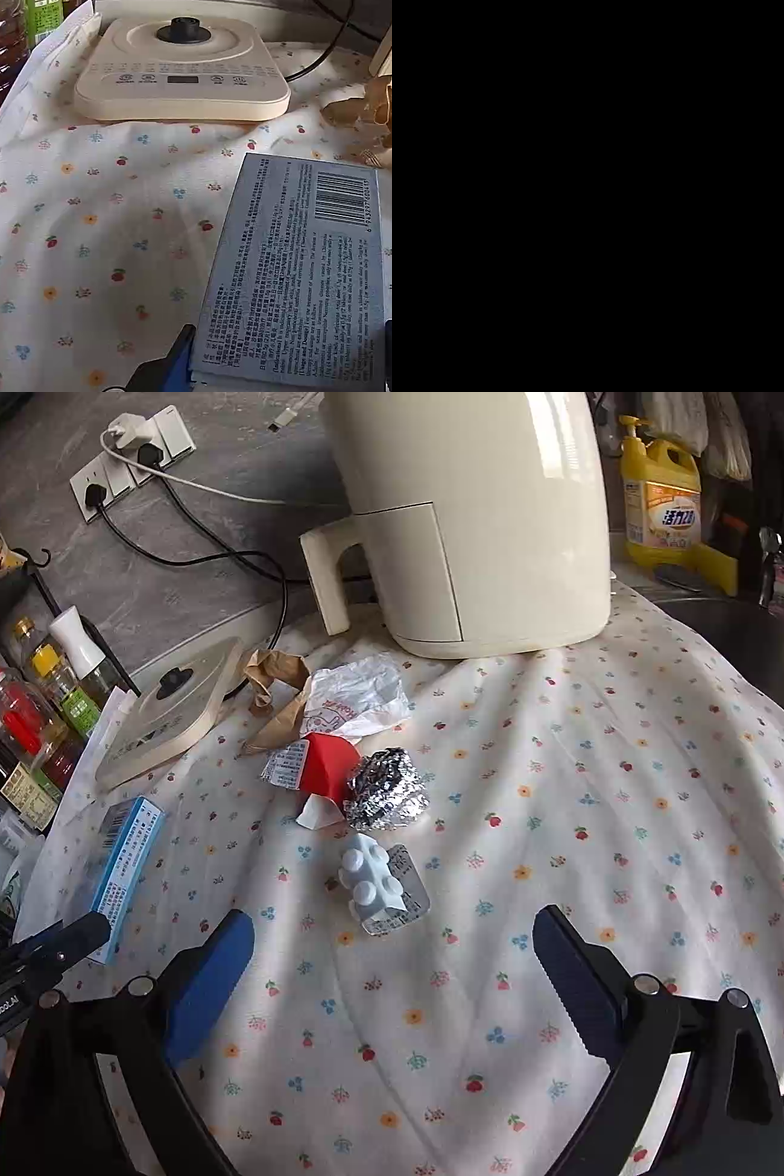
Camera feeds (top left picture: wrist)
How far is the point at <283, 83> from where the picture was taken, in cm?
Approx. 27cm.
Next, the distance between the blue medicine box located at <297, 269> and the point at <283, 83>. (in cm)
Approx. 20cm.
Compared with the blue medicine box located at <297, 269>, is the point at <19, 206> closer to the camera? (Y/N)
N.
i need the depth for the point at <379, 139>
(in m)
Approx. 0.25m.
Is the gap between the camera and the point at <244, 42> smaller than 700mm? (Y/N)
Y.
